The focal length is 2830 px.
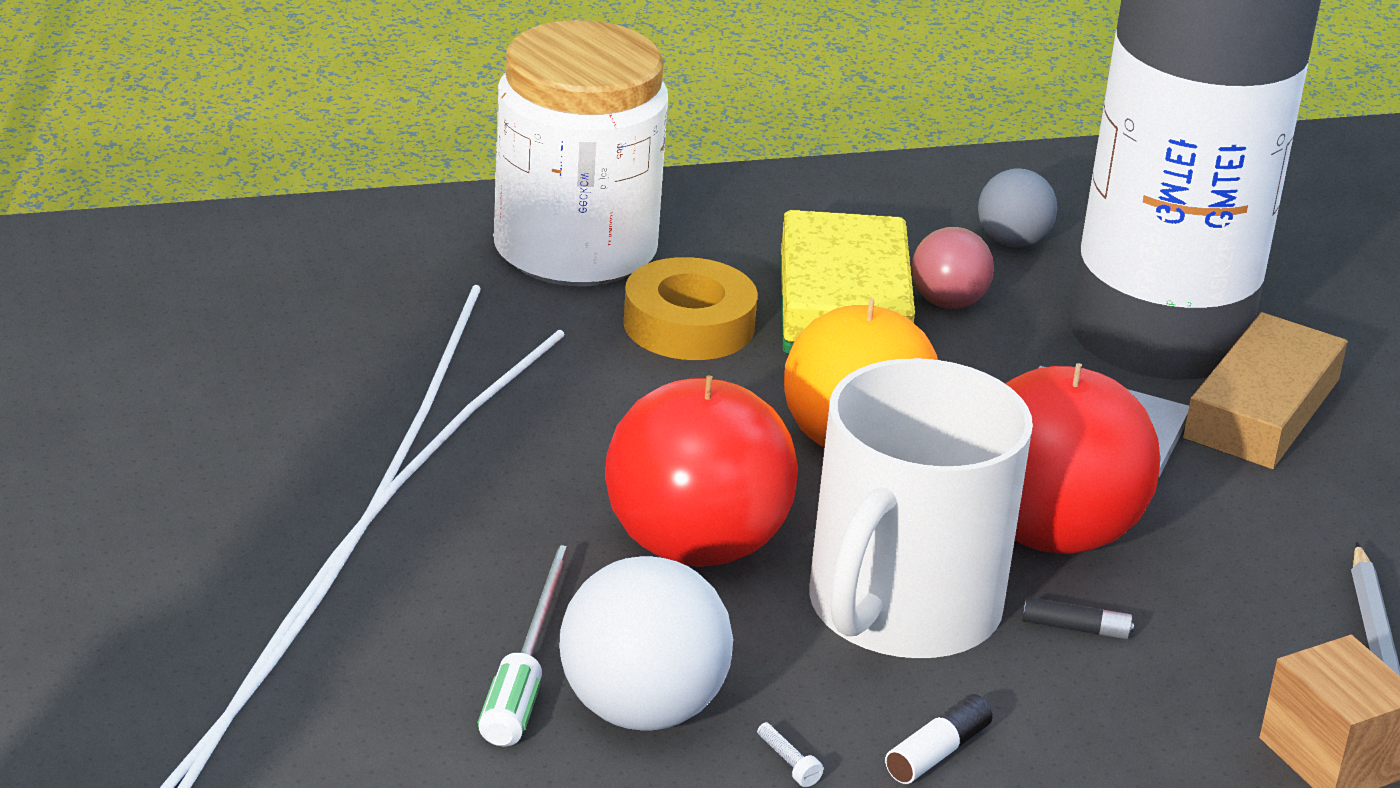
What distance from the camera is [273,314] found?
4.383ft

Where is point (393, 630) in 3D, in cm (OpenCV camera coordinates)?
(-12.3, 9.5, 114.1)

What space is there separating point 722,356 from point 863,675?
0.789ft

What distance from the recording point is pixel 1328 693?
108.3 centimetres

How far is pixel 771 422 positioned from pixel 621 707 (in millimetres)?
157

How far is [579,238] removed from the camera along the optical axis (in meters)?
1.35

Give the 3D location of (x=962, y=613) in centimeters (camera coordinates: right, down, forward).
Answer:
(10.6, 8.8, 114.2)

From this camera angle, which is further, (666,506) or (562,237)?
(562,237)

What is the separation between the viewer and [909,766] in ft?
3.53

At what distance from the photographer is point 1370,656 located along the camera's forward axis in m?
1.10

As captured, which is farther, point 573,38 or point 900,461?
point 573,38

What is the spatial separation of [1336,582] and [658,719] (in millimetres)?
323

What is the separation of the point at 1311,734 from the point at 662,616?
0.26 m

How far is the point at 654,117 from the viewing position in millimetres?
1341

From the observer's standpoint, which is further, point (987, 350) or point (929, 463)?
point (987, 350)

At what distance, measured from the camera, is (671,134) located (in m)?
2.87

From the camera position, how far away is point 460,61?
2977 mm
